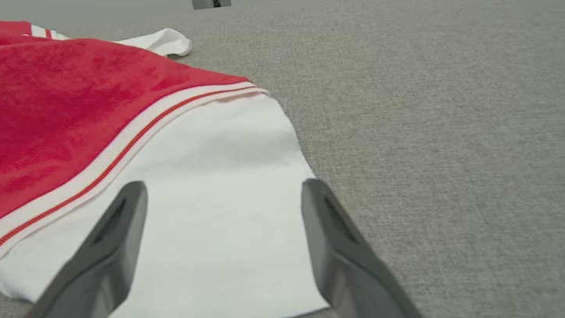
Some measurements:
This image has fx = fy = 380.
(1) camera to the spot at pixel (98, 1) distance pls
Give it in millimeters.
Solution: The spot at pixel (98, 1) lies at roughly 605 mm from the camera.
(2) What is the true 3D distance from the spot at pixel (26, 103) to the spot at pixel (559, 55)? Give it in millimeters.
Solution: Between the spot at pixel (26, 103) and the spot at pixel (559, 55), the distance is 304 mm.
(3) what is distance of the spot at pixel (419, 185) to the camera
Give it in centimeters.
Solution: The depth of the spot at pixel (419, 185) is 17.4 cm.
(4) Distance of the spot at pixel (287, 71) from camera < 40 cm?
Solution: Yes
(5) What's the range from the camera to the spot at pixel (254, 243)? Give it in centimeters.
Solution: The depth of the spot at pixel (254, 243) is 14.6 cm.
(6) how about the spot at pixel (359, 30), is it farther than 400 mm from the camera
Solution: No
